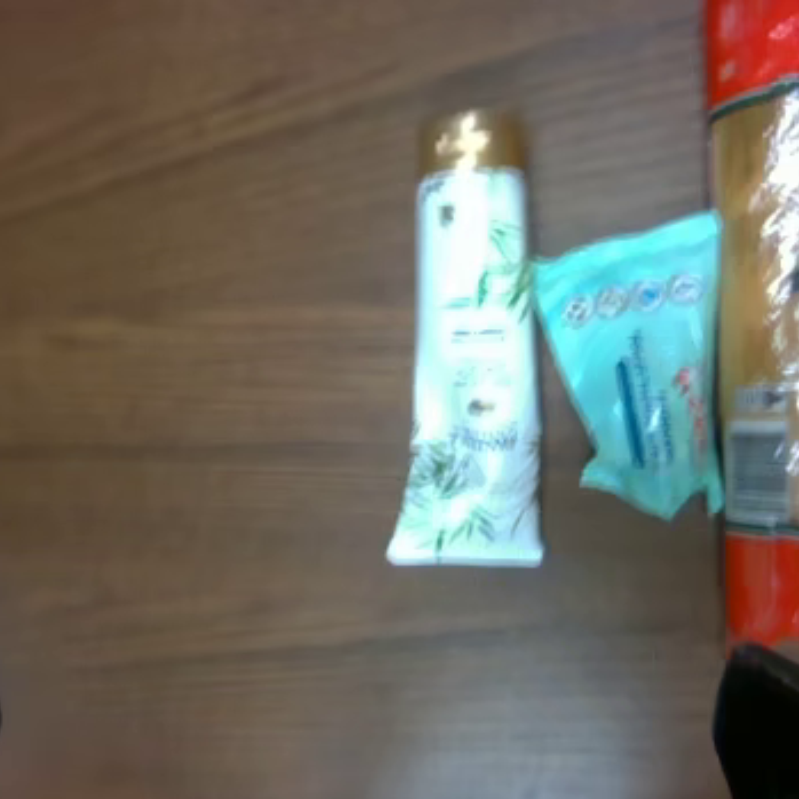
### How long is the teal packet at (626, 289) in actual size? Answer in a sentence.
It measures roughly 11.8 cm.

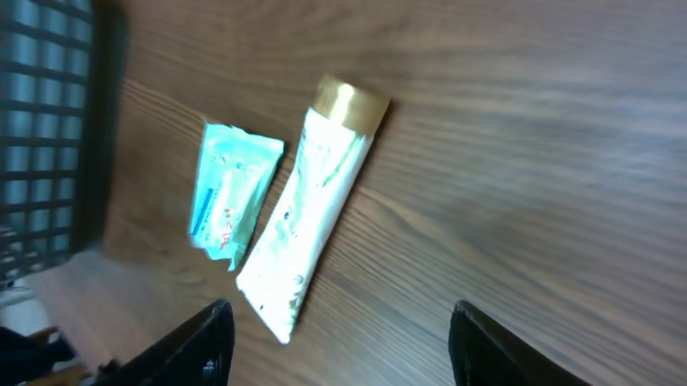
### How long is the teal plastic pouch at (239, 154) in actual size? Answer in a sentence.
It measures roughly 11.6 cm.

